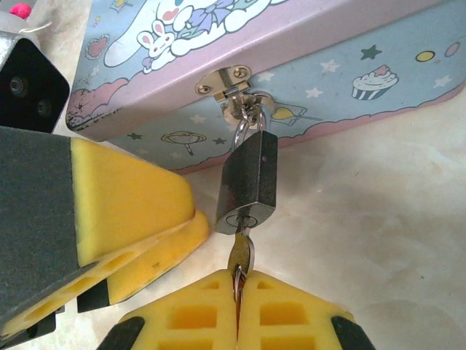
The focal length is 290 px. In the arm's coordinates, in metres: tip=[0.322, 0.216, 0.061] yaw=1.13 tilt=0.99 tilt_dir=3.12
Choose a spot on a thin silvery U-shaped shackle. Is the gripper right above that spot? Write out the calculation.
Thin silvery U-shaped shackle: at (251, 124)
Going straight down, the gripper lands at: (290, 291)
Error right in the picture ≈ 0.008 m (measured parallel to the ground, though from here the point appears left of the landing spot)
Error up in the picture ≈ 0.061 m
Picture right, in the arm's axes = (cos(yaw), sin(yaw)) = (cos(1.13), sin(1.13)) = (0.427, 0.904)
Picture up, in the arm's axes = (-sin(yaw), cos(yaw)) = (-0.904, 0.427)
Move = error right × picture right + error up × picture up = 0.008 × (0.427, 0.904) + 0.061 × (-0.904, 0.427) = (-0.052, 0.033) m
Goal = tip + move = (0.322, 0.216) + (-0.052, 0.033) = (0.270, 0.249) m
Distance to move = √((-0.052)² + 0.033²) = 0.062 m
Lined up (within 0.02 m)? 0.062 ≥ 0.02, so no
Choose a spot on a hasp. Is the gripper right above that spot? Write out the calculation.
Hasp: at (222, 78)
Going straight down, the gripper lands at: (290, 291)
Error right in the picture ≈ 0.008 m (measured parallel to the ground, though from here the point appears left of the landing spot)
Error up in the picture ≈ 0.068 m
Picture right, in the arm's axes = (cos(yaw), sin(yaw)) = (cos(1.13), sin(1.13)) = (0.427, 0.904)
Picture up, in the arm's axes = (-sin(yaw), cos(yaw)) = (-0.904, 0.427)
Move = error right × picture right + error up × picture up = 0.008 × (0.427, 0.904) + 0.068 × (-0.904, 0.427) = (-0.058, 0.036) m
Goal = tip + move = (0.322, 0.216) + (-0.058, 0.036) = (0.264, 0.252) m
Distance to move = √((-0.058)² + 0.036²) = 0.068 m
Lined up (within 0.02 m)? 0.068 ≥ 0.02, so no
